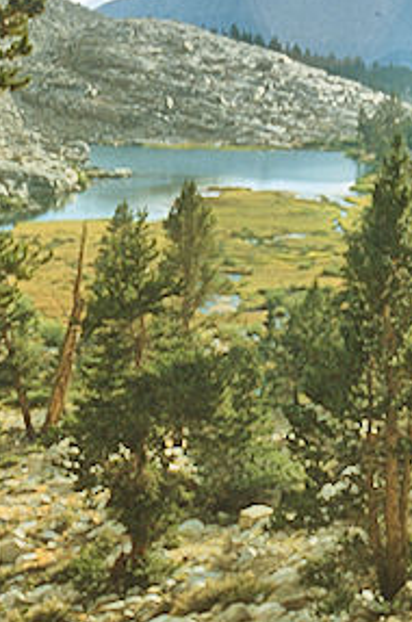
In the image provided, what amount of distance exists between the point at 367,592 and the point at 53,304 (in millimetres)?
56506

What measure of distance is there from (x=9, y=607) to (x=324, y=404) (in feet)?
25.8

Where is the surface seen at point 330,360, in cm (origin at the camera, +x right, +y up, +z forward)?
(185, -70, 1464)

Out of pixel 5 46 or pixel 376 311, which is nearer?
pixel 5 46

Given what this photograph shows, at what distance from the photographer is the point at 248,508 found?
77.6 feet

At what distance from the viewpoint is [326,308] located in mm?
37112

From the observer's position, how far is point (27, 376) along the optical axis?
36.1 metres

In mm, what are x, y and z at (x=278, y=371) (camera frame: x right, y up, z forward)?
(3091, -2499, 42183)

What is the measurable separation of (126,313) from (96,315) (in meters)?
0.65

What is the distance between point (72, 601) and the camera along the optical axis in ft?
60.6

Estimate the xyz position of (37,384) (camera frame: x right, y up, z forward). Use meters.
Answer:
(-6.53, -2.79, 36.69)

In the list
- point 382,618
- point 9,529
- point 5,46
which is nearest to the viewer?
point 5,46

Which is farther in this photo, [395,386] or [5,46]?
[395,386]

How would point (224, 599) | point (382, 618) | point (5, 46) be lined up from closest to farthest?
point (5, 46), point (382, 618), point (224, 599)

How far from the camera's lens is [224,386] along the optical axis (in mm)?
19031

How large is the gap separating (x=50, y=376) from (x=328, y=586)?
25.1 metres

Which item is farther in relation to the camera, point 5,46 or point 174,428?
point 174,428

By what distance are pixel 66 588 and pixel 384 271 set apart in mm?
9516

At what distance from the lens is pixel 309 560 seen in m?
16.7

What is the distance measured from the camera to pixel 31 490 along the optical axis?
1104 inches

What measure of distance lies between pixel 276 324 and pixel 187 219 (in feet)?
55.9

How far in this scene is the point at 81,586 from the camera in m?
18.5

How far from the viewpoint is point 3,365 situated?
116 ft
